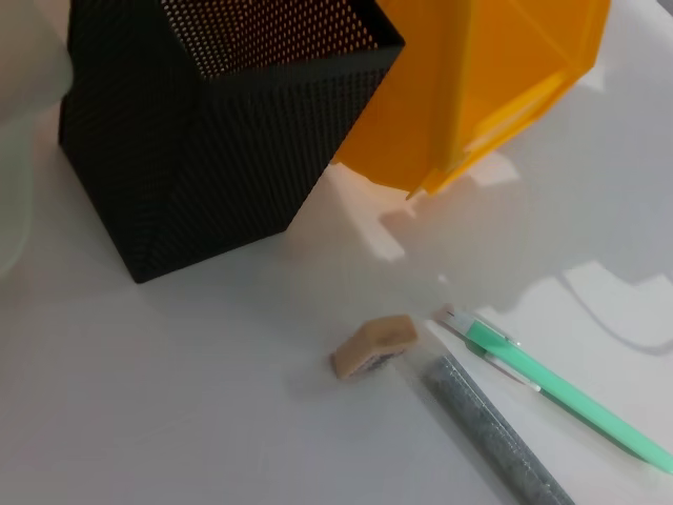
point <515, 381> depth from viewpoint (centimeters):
28.9
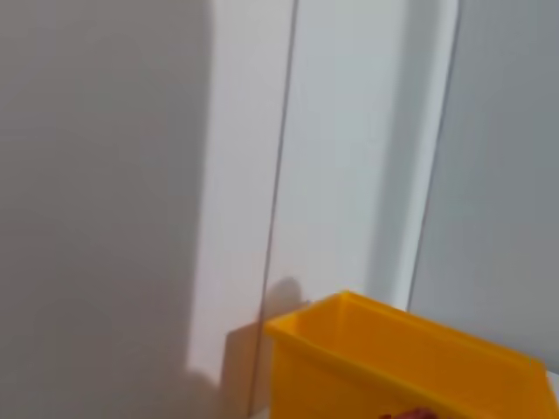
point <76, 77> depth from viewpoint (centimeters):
29.4
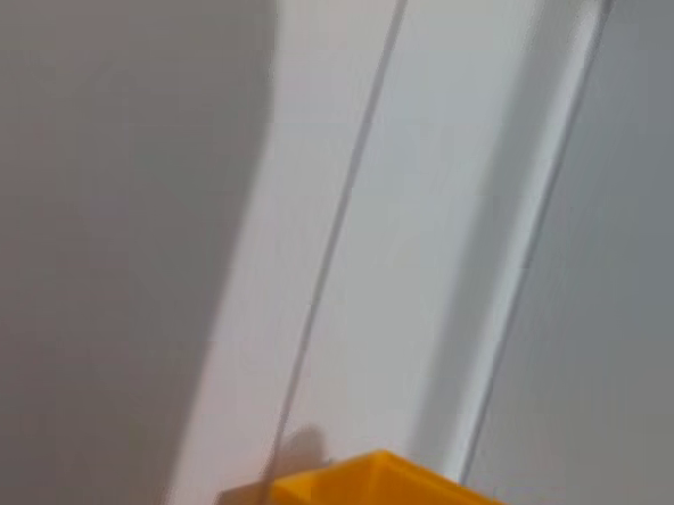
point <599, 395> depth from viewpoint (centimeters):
77.2
